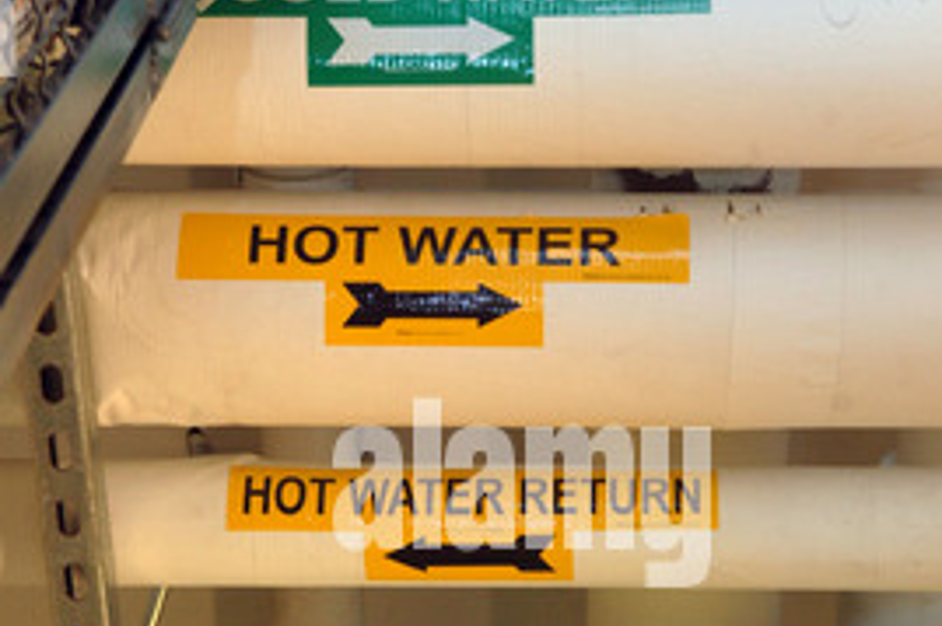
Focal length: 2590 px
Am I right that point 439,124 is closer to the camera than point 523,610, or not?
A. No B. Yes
B

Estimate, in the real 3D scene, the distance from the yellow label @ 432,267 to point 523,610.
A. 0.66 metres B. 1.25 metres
A

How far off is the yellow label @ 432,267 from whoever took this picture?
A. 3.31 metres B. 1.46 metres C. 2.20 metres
B

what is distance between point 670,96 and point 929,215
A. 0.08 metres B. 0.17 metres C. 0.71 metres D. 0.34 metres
B

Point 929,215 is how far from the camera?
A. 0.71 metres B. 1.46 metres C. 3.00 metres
B

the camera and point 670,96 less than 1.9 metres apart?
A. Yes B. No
A

